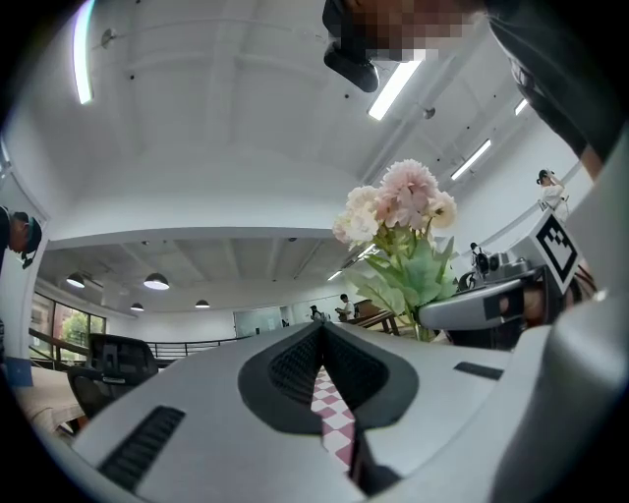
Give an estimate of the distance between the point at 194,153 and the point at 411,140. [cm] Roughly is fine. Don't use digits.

three hundred sixty-eight centimetres

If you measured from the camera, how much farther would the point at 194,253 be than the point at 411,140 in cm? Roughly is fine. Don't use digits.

one hundred two centimetres

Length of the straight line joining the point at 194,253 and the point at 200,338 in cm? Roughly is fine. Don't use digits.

three hundred three centimetres

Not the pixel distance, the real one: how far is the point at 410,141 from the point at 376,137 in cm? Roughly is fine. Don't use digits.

sixty-seven centimetres

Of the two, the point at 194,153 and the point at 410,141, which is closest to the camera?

the point at 194,153

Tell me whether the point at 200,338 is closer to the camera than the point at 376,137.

nope

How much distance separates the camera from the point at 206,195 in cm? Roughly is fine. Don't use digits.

one hundred forty centimetres

